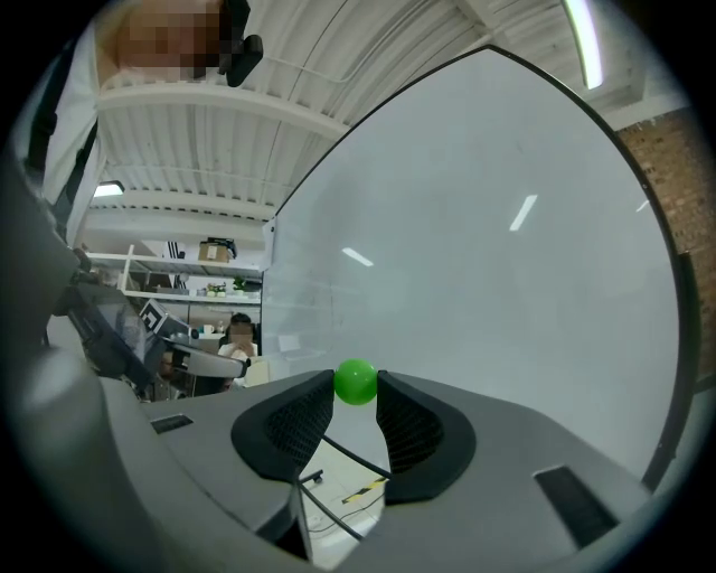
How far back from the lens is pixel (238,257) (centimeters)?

271.5 cm.

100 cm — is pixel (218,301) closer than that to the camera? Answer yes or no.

No.

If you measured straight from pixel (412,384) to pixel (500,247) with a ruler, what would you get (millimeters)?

210 mm.

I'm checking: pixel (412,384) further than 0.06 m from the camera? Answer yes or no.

Yes.

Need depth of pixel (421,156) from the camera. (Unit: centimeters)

27.0 cm.

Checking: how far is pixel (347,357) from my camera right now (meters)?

0.347 m.

